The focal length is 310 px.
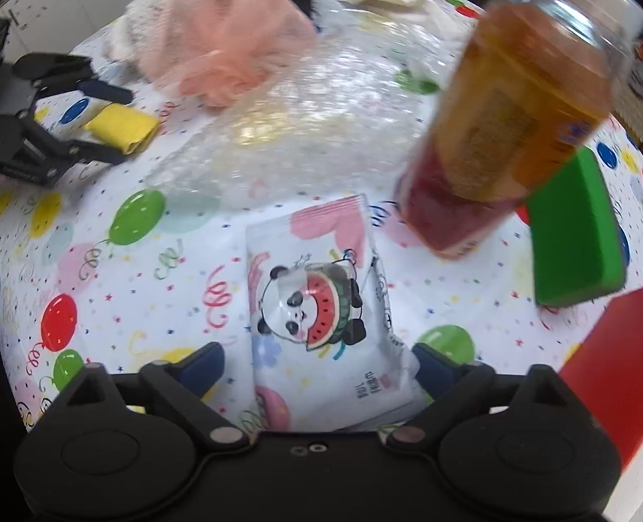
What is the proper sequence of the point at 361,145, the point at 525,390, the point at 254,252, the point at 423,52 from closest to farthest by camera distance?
the point at 525,390
the point at 254,252
the point at 361,145
the point at 423,52

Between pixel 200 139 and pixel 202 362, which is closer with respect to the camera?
pixel 202 362

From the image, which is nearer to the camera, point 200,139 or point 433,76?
point 200,139

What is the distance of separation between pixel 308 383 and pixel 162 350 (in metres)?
0.11

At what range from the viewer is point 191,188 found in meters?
0.20

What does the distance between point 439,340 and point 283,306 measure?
0.10 metres

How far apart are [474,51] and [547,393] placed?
0.12 m

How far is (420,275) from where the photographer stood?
0.19m

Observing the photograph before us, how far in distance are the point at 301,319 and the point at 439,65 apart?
28.1 cm

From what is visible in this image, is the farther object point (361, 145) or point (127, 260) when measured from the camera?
point (361, 145)

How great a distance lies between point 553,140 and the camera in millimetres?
84

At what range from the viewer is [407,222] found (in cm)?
19.5

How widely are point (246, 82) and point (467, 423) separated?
0.24 m

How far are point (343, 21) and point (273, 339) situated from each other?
35.4cm

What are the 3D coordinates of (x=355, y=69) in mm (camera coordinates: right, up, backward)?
(24, 134, -185)

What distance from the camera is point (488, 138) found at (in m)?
0.10

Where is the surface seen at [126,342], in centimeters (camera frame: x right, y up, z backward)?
(-13.3, -5.4, -17.4)

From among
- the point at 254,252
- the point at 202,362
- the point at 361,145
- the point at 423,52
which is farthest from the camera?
the point at 423,52

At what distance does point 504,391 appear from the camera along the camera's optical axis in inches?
2.91

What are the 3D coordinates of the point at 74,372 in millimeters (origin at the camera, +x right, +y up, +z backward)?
(-181, -79, -161)

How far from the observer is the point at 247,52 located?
0.18 m

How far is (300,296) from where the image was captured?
14.2 cm

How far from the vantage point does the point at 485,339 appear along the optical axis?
7.06 inches
